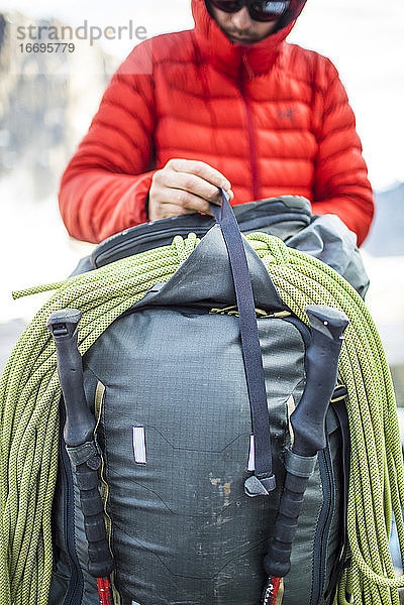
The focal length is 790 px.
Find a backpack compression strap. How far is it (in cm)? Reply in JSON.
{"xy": [249, 350], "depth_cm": 95.9}
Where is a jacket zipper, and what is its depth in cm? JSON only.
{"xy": [249, 129], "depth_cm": 133.7}
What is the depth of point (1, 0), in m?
1.655
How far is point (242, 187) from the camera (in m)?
1.330
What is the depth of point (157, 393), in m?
0.961
